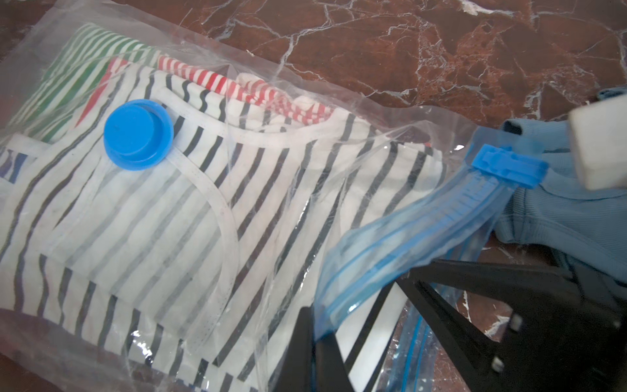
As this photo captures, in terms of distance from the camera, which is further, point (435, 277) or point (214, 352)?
point (214, 352)

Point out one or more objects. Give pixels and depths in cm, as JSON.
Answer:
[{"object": "round blue valve cap", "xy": [137, 134], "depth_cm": 16.8}]

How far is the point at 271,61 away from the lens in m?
0.243

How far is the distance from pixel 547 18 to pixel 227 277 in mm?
461

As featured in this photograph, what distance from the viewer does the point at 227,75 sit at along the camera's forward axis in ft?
0.714

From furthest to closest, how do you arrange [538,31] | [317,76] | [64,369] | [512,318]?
[538,31], [317,76], [64,369], [512,318]

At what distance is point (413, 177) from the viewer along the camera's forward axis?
6.78 inches

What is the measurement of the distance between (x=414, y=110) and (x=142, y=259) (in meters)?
0.275

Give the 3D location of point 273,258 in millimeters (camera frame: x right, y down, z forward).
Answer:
(-30, 47, 170)

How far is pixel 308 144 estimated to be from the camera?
0.640ft

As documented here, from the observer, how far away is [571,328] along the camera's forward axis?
3.17 inches

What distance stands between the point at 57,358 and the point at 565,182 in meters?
0.420

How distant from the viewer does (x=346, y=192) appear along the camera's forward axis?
0.177 metres

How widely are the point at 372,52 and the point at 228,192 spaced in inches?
8.53

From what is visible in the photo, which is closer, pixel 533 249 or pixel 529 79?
pixel 533 249

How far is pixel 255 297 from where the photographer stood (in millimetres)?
165

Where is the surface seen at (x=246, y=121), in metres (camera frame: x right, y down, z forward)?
(-0.058, -0.061, 0.197)

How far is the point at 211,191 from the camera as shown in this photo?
7.00 inches
